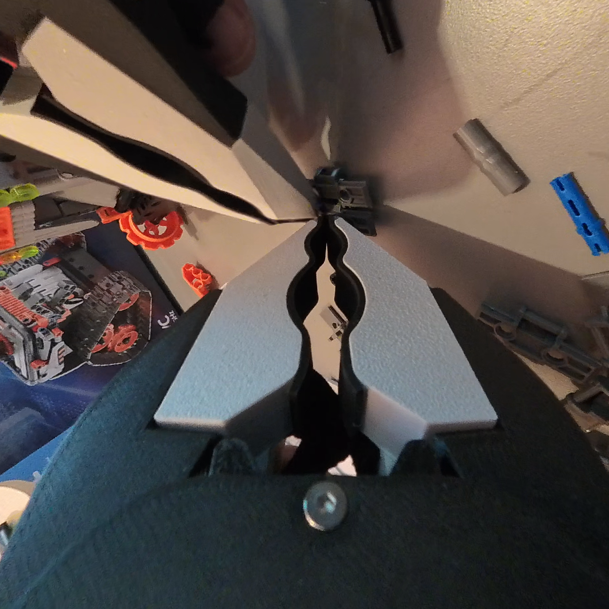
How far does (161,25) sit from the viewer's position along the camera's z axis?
60mm

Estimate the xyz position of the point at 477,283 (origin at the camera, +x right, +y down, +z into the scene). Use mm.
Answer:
(64, -9, 126)

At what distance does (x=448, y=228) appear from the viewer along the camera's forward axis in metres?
0.122

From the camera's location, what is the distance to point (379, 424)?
72mm

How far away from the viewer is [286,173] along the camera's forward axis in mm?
109

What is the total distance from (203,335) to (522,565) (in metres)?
0.067

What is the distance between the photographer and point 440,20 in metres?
0.087

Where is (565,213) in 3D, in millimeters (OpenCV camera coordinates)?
(75, -27, 94)

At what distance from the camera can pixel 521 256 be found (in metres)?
0.109

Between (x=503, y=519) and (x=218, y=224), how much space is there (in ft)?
0.705

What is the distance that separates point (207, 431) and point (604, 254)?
11.0cm

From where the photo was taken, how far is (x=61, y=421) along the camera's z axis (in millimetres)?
320

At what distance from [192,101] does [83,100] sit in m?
0.026

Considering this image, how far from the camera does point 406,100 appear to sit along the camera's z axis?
0.346ft

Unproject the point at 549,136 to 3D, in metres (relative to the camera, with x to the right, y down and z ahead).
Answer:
(0.066, -0.045, 0.086)

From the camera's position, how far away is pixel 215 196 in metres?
0.120

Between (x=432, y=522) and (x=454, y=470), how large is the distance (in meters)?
0.012

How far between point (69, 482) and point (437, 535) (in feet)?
0.181
